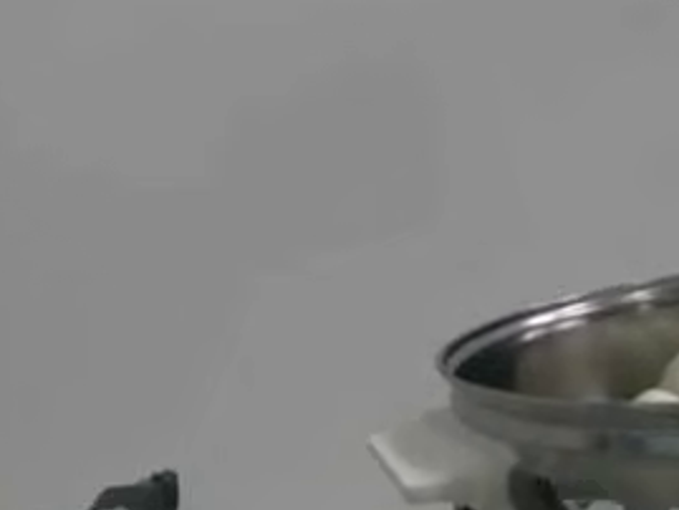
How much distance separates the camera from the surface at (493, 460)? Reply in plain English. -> Looking through the camera, the surface at (493, 460) is about 31 centimeters away.
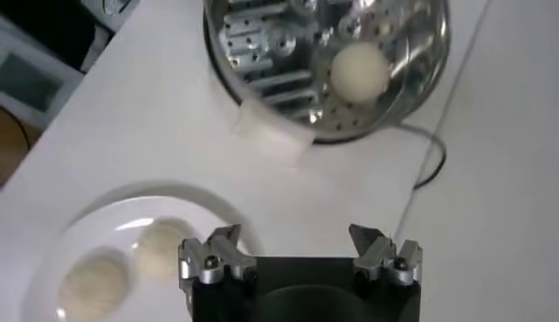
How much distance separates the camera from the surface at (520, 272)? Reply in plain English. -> Looking through the camera, the surface at (520, 272) is about 58 centimeters away.
